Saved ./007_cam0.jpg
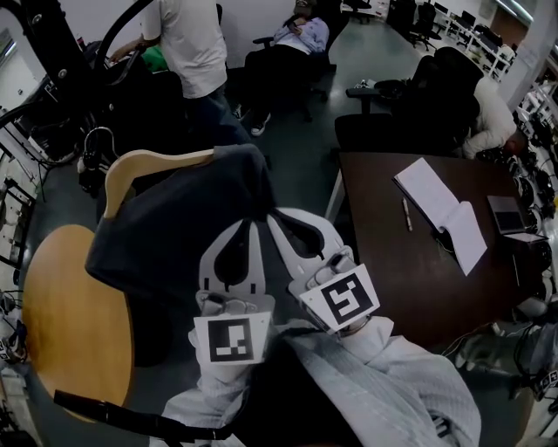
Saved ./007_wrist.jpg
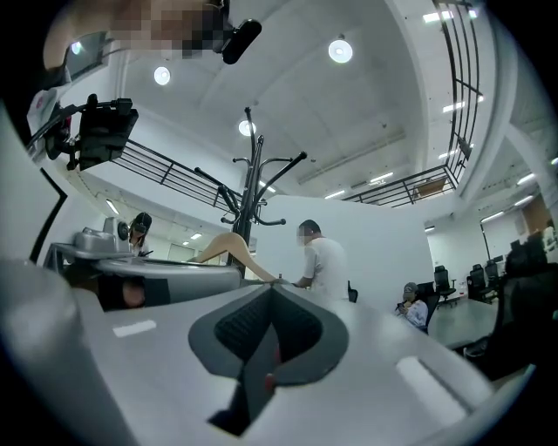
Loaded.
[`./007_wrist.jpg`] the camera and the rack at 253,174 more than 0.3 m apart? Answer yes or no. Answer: yes
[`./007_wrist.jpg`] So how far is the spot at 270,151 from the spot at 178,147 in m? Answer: About 3.24 m.
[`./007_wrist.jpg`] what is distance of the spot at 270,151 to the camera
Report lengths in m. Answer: Estimated at 4.87 m.
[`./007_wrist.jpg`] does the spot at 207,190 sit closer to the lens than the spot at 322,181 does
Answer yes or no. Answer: yes
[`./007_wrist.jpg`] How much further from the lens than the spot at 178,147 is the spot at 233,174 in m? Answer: by 1.49 m
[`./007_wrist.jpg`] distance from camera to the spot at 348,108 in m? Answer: Approximately 3.21 m.
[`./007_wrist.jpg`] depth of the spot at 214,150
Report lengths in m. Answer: The depth is 4.20 m.
